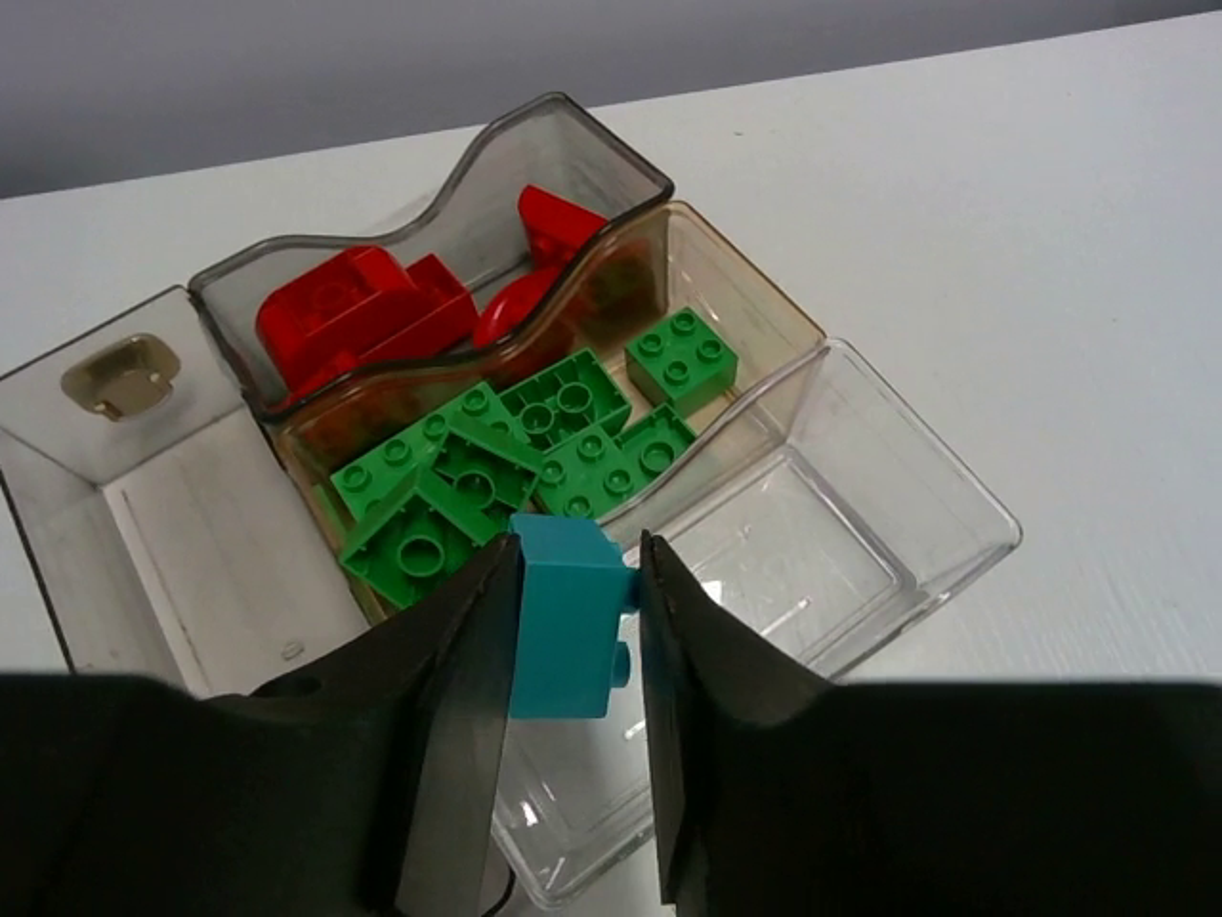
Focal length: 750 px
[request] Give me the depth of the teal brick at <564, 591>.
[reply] Around 13.5 cm
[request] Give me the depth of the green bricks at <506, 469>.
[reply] Around 23.0 cm
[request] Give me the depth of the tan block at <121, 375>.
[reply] Around 27.0 cm
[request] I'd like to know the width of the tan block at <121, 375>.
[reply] Around 3.7 cm
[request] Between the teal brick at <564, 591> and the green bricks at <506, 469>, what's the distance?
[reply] Around 10.1 cm
